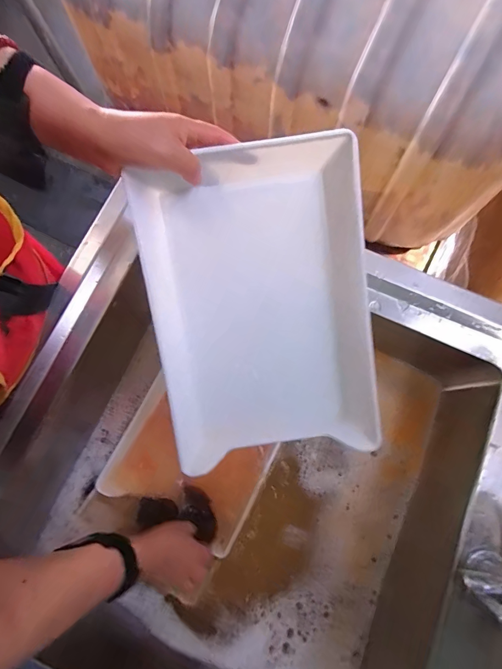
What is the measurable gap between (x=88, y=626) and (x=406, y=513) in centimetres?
49.6

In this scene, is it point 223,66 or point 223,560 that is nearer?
point 223,560

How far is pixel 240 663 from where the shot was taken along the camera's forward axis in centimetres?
50.4

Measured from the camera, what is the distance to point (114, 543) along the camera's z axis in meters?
0.430

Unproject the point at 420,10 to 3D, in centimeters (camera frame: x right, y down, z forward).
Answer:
(28.3, -54.2, 60.5)

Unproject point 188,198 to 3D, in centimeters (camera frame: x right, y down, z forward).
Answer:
(-7.1, -15.3, 40.6)

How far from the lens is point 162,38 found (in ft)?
2.548

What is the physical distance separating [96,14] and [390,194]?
0.771 metres

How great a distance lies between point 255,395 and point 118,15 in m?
0.851

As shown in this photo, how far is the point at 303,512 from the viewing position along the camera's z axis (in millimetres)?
581

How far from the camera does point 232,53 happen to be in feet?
2.348

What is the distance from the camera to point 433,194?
0.787 m

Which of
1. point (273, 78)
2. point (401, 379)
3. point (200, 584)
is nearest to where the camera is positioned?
point (200, 584)

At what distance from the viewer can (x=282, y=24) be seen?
0.695m

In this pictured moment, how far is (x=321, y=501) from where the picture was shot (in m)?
0.585

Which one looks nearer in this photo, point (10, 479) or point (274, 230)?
point (274, 230)

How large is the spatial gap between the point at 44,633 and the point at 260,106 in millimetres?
894

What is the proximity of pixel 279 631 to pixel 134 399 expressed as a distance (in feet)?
1.377

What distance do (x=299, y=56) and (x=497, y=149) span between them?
1.335 ft

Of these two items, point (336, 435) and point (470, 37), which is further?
point (470, 37)

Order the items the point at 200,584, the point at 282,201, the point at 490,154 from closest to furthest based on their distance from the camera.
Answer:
the point at 282,201 < the point at 200,584 < the point at 490,154

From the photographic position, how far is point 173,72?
2.712 feet

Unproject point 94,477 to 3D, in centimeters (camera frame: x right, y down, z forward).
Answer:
(-25.9, 23.7, 59.9)
